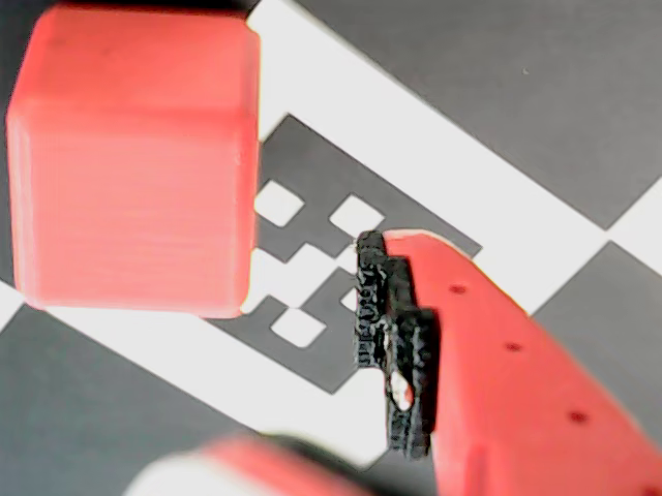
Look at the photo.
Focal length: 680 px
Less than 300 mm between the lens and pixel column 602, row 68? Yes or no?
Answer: Yes.
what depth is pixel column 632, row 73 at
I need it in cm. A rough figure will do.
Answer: About 16 cm.
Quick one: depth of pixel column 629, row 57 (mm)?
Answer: About 162 mm.
